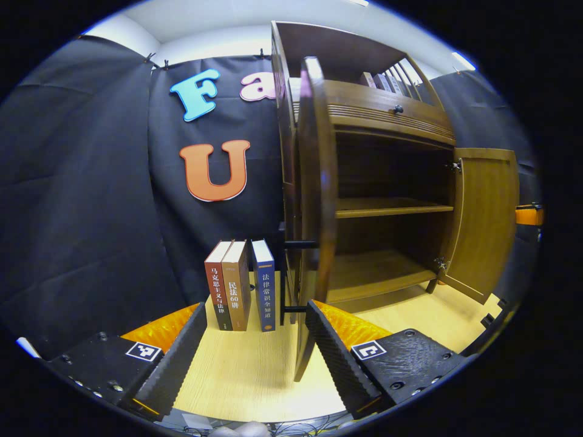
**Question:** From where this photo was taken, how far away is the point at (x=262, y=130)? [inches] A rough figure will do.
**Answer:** Approximately 30 in.

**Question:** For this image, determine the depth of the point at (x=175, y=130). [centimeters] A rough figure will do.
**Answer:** 67 cm from the camera.

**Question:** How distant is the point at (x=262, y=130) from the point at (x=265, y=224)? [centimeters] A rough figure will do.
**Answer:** It comes to 47 cm.

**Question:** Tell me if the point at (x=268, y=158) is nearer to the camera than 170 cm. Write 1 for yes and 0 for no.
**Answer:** 1

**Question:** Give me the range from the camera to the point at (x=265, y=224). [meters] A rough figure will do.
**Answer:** Its depth is about 0.85 m.

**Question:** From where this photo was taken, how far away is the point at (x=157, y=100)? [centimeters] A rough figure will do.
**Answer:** About 58 cm.

